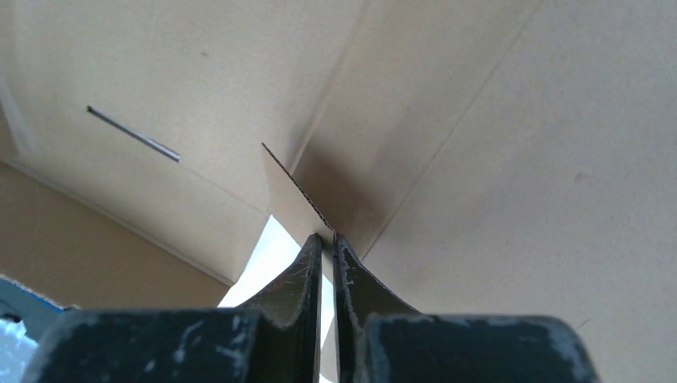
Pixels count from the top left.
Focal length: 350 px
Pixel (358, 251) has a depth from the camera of 0.19 meters.
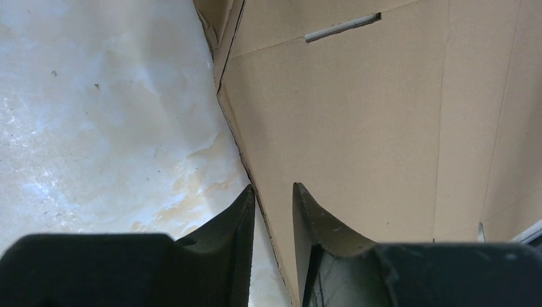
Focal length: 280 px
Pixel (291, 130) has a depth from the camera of 0.19 meters.
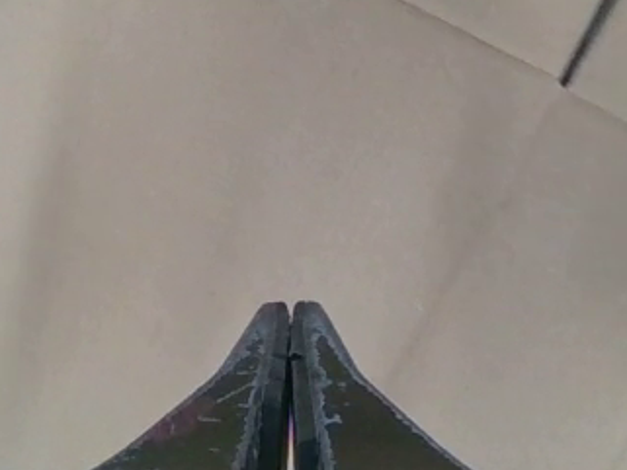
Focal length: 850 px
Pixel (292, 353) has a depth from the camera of 0.12 meters.
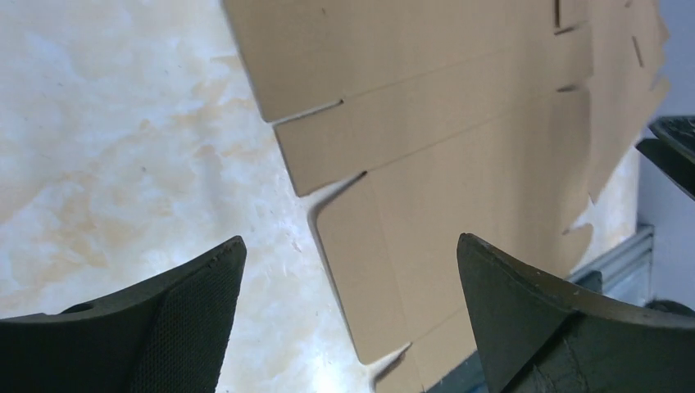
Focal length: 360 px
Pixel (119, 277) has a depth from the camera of 0.21 meters.
